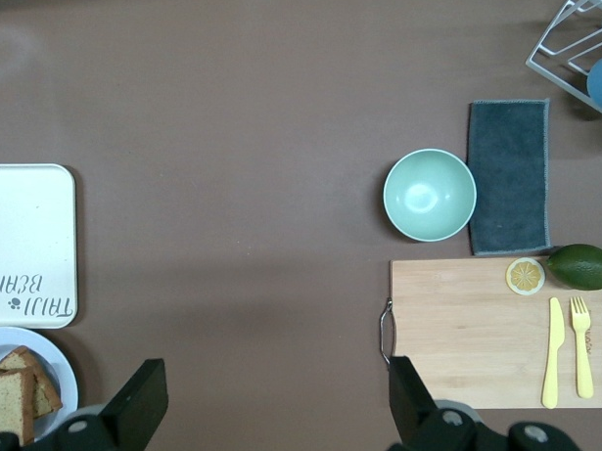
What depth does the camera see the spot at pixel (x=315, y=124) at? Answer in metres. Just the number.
0.596
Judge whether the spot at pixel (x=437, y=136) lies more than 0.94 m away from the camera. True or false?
False.
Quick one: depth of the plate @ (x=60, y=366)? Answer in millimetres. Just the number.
589
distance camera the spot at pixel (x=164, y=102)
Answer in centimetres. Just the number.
60.3
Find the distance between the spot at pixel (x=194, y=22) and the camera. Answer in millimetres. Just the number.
599
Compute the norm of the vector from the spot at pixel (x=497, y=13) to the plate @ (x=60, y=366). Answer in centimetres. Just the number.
87.8
